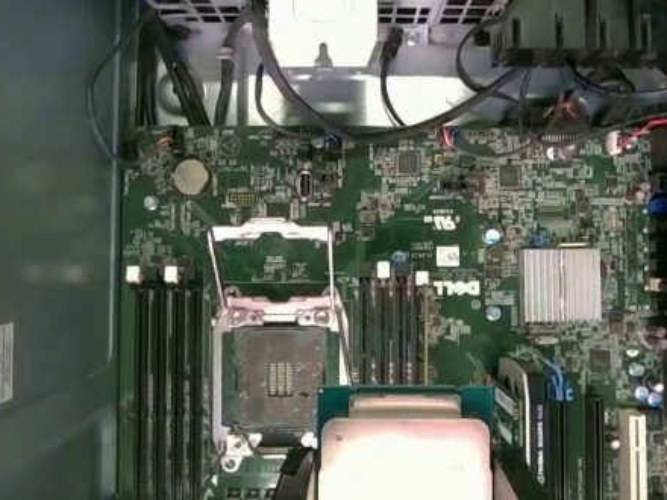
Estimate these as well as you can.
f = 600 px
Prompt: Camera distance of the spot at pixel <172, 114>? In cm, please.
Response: It's roughly 36.5 cm from the lens.

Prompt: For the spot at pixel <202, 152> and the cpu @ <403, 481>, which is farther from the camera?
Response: The more distant is the spot at pixel <202, 152>.

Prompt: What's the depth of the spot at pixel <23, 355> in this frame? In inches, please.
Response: Roughly 10.0 in from the viewpoint.

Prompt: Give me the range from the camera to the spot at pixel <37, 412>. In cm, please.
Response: Depth: 26.6 cm.

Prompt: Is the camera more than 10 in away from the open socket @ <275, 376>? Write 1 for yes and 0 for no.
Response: 1

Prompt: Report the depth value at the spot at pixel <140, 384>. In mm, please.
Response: Estimated at 344 mm.

